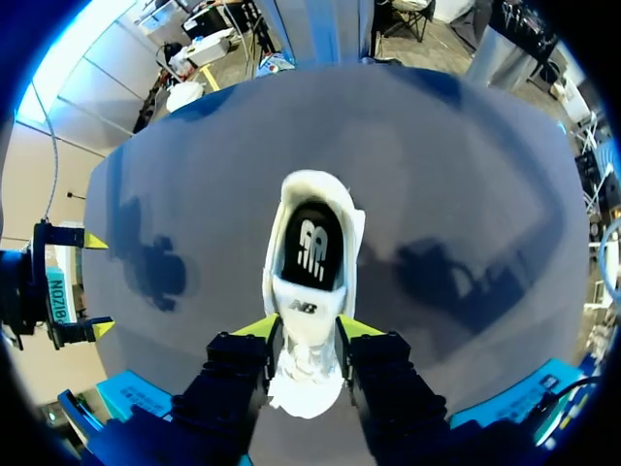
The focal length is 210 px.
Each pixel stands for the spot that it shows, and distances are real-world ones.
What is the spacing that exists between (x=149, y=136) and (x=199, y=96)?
4.531 ft

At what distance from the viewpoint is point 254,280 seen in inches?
10.34

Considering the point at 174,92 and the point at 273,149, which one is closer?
the point at 273,149

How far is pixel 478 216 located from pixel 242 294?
355 millimetres

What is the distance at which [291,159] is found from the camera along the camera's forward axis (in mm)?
267

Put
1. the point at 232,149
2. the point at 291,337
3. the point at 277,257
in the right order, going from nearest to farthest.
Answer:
the point at 291,337 < the point at 277,257 < the point at 232,149

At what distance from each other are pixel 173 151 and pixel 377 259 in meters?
0.40

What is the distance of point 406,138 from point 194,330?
43.9 centimetres

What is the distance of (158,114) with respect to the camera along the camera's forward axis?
1.35 metres

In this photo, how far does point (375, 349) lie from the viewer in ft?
0.26

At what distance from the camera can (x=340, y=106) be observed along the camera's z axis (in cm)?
26.2

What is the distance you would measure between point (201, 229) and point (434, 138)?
0.38 meters

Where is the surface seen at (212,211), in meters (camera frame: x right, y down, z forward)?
(-0.143, -0.040, 0.281)

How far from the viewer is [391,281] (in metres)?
0.23

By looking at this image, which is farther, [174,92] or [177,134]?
[174,92]

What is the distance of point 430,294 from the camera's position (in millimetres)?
225

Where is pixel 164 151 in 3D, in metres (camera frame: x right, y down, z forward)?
(-0.294, -0.175, 0.314)

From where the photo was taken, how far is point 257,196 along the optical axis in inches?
10.66

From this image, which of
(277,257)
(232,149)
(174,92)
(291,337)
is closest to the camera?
(291,337)

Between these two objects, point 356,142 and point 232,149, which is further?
point 232,149

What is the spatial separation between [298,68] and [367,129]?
189 mm

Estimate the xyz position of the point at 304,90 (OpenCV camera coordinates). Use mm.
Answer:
(-8, -241, 274)

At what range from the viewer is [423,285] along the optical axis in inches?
8.95
